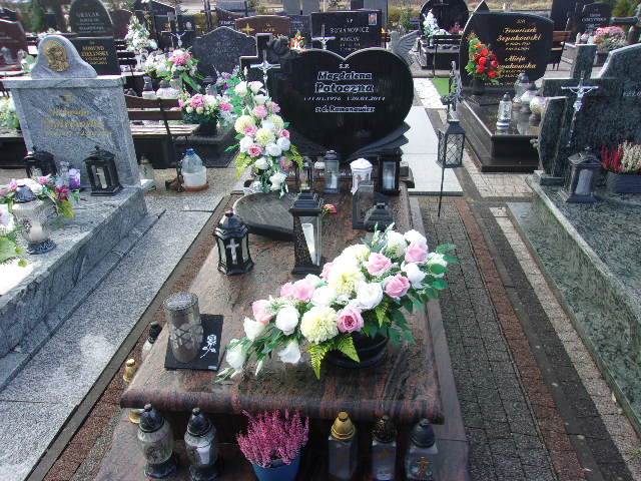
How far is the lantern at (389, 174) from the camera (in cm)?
293.4
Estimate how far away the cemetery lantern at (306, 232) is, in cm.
230.4
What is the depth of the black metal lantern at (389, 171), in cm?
293.4
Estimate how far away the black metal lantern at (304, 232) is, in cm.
230.4
